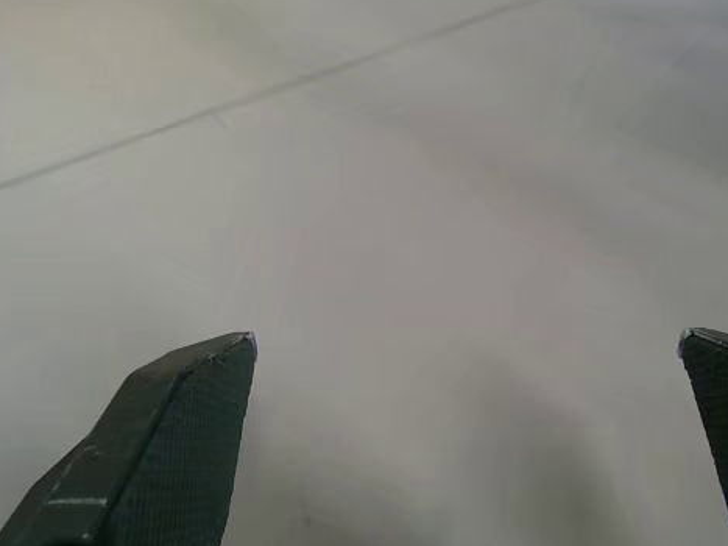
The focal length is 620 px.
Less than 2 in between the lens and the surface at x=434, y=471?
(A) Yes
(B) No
(B) No

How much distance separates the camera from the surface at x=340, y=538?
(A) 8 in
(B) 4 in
(B) 4 in

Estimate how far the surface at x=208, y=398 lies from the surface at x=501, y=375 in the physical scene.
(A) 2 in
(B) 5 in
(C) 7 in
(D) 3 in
(D) 3 in

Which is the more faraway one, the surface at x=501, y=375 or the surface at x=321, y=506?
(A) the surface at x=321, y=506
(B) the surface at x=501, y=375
(B) the surface at x=501, y=375

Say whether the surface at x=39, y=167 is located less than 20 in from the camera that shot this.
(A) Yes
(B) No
(A) Yes

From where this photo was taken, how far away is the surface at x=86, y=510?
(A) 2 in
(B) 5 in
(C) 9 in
(A) 2 in

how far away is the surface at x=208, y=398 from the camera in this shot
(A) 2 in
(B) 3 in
(B) 3 in

